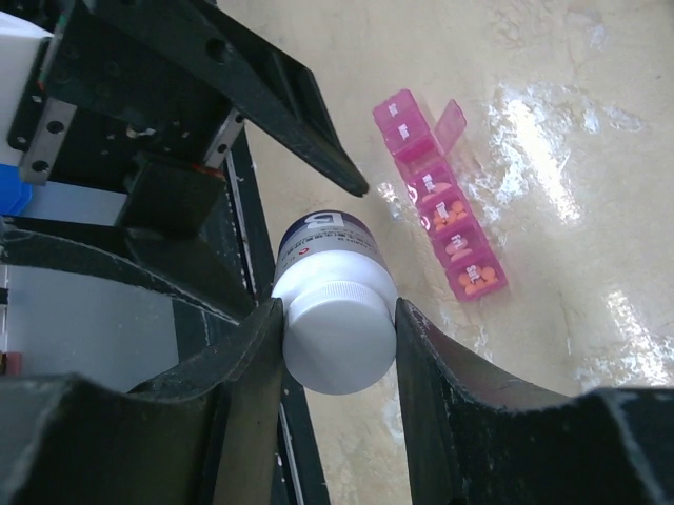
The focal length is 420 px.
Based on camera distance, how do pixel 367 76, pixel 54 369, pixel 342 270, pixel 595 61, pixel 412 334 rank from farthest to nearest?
pixel 54 369 > pixel 367 76 > pixel 595 61 > pixel 342 270 > pixel 412 334

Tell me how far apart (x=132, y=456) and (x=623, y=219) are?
0.331m

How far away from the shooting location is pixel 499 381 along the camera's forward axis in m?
0.075

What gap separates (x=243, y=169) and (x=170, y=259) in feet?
0.984

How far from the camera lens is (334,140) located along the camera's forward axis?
19.4cm

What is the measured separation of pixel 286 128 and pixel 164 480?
0.142 m

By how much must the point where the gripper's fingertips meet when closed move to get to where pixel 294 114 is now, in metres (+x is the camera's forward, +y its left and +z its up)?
(0.032, 0.021, 0.082)

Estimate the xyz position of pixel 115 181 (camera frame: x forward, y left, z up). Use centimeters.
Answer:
(21.0, 11.7, 4.0)

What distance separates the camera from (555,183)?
31.6 cm

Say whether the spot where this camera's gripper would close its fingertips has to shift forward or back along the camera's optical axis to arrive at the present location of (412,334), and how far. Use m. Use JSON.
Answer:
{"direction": "back", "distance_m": 0.041}

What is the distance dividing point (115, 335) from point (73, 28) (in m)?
0.474

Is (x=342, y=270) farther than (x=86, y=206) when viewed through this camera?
No

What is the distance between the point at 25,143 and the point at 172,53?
78 mm

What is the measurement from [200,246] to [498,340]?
0.735ft

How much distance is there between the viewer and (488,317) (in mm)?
321

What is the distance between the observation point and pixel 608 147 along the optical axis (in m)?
0.303

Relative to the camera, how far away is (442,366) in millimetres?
85

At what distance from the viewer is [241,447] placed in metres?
0.081

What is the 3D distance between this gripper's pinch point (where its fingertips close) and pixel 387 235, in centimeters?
23.7

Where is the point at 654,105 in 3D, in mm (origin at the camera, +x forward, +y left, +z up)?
(294, -222, 110)

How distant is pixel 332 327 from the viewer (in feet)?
0.440

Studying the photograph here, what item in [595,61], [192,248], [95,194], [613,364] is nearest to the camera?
[192,248]

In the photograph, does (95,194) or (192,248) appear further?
(95,194)

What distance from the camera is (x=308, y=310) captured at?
13.1cm

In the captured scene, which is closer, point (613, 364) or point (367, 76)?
point (613, 364)

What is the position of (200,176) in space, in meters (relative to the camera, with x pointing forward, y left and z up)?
(0.224, 0.078, 0.045)

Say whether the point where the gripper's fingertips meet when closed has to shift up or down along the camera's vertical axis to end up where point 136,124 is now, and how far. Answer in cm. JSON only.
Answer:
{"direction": "up", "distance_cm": 7.8}
